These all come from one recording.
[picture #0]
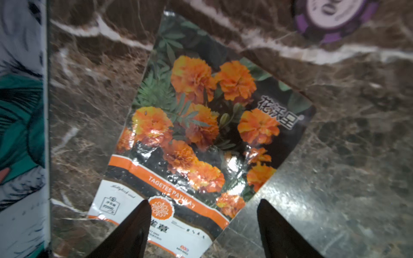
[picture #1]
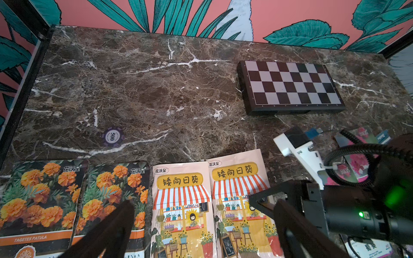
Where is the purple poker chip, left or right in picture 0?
Right
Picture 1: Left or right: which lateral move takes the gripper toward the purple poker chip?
Left
